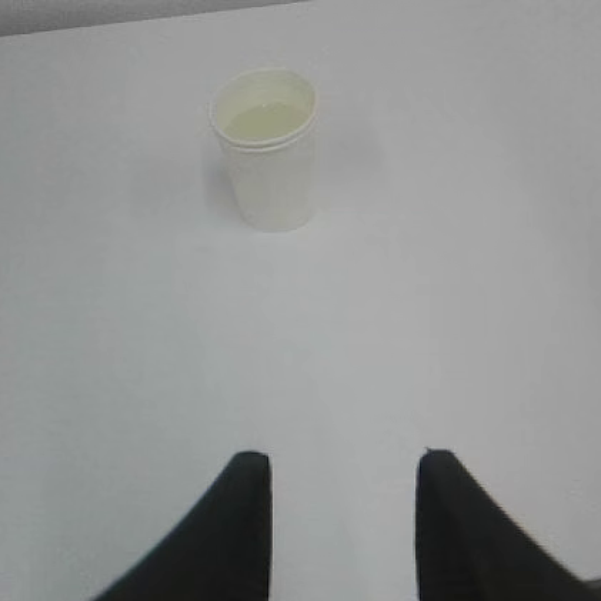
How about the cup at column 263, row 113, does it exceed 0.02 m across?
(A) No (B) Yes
B

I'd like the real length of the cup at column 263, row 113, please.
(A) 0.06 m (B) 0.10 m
B

